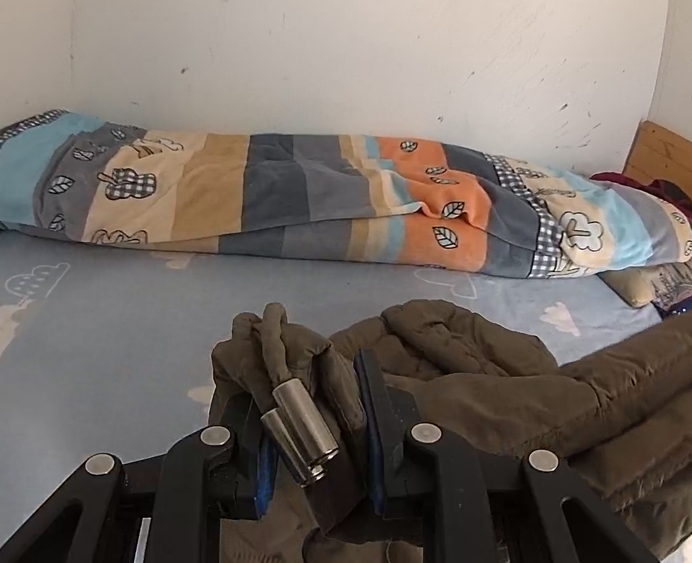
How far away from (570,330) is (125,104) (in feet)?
3.983

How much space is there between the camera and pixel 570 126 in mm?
1056

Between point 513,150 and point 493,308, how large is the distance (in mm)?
685

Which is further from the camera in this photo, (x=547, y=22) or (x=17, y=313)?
(x=547, y=22)

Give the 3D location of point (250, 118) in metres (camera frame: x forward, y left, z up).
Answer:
(0.954, 0.254, 0.440)

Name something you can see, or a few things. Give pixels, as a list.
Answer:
- olive quilted jacket (605, 405)

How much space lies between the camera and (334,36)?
85.1 cm

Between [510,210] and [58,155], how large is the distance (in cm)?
85.3

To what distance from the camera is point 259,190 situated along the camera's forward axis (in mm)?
628

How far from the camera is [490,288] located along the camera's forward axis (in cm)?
70.6

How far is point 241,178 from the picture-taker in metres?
0.632

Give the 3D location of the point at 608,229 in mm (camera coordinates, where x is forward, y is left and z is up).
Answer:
(692, -573, 102)

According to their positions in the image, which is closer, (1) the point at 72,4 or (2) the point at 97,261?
(2) the point at 97,261

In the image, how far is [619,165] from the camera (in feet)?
3.795

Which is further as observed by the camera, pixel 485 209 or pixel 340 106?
pixel 340 106

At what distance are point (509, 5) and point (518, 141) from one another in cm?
42.9

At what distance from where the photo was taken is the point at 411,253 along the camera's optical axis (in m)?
0.679

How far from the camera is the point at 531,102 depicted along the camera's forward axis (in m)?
1.003
